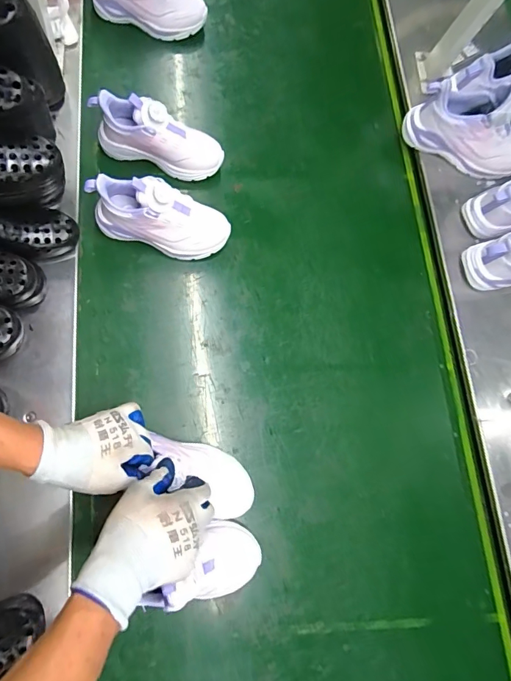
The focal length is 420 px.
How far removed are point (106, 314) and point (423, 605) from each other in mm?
593

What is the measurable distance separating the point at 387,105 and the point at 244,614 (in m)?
0.885

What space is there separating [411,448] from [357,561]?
17.2 centimetres

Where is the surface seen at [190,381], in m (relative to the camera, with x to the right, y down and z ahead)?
(-0.104, 0.057, 0.613)

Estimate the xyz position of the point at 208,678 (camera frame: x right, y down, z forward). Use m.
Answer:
(-0.069, 0.421, 0.549)

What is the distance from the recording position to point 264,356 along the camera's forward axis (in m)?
0.650

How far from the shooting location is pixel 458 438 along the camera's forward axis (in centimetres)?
69.9

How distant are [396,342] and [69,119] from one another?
0.648m

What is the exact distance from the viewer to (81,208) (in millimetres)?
599

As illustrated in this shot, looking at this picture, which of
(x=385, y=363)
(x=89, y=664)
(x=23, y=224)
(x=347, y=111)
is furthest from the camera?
(x=347, y=111)

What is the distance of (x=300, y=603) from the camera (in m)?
0.593

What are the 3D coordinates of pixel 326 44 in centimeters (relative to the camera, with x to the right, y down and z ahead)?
(12.6, -58.0, 81.8)

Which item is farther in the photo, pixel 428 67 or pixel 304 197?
pixel 428 67

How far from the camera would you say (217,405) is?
2.030ft

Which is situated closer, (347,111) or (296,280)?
(296,280)

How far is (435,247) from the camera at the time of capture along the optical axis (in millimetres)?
752

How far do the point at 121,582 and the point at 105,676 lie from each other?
0.268 m

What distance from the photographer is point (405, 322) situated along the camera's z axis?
2.344 feet

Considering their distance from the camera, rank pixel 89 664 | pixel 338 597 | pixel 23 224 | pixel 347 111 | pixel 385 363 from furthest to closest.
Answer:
pixel 347 111 > pixel 385 363 > pixel 338 597 > pixel 23 224 > pixel 89 664

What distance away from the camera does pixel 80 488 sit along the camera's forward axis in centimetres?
40.6

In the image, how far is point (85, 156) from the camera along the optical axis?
0.653 metres

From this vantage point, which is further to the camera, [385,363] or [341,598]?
[385,363]

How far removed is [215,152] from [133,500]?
52.8 cm
